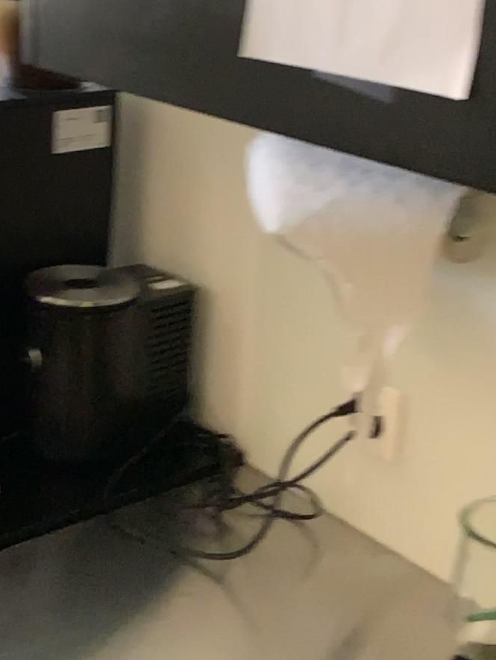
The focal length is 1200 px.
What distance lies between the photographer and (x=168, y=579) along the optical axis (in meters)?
1.31

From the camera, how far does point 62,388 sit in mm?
1472

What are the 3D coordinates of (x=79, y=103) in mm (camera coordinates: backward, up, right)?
(-1487, 286, -213)

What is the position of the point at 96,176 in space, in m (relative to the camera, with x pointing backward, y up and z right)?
(-1.53, 0.20, -0.20)

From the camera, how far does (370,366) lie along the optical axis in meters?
1.39

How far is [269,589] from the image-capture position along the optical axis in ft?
4.36

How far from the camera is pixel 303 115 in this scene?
0.86 meters

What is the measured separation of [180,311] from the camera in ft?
4.95

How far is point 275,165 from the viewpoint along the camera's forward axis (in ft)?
3.96

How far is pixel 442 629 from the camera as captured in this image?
1.30 metres

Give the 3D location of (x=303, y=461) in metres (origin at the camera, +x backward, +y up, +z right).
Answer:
(-1.52, -0.16, 0.07)

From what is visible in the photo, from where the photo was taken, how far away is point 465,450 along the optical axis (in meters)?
1.30
